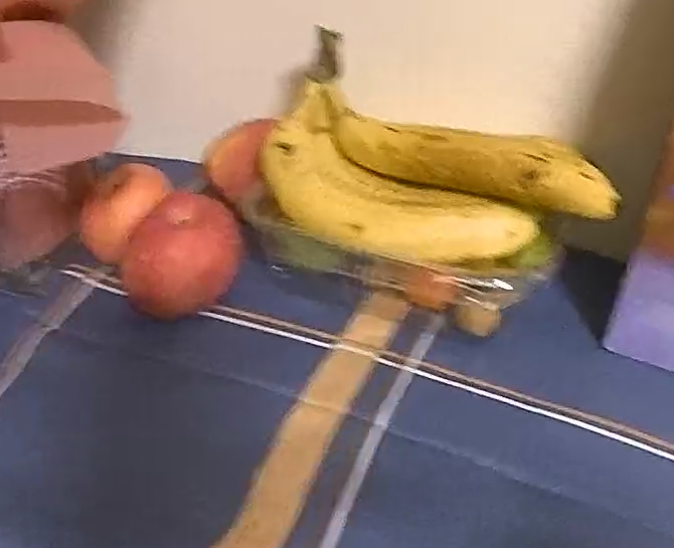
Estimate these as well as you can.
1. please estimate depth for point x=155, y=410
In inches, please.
~12.6 in
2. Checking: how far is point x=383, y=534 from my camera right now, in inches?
~10.0 in
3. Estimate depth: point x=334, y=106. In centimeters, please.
~38.5 cm
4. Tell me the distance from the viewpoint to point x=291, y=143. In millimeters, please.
~371 mm
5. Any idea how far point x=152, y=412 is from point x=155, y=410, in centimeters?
~0.2 cm
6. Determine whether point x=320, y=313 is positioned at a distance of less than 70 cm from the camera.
Yes
